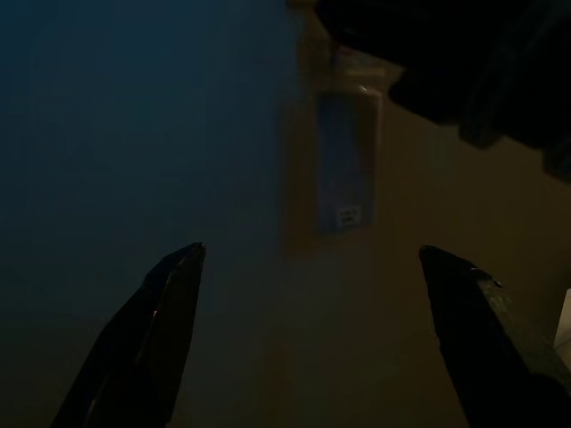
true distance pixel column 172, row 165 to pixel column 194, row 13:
9 centimeters
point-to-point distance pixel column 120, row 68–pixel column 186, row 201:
8 centimeters
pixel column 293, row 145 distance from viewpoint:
25 centimeters
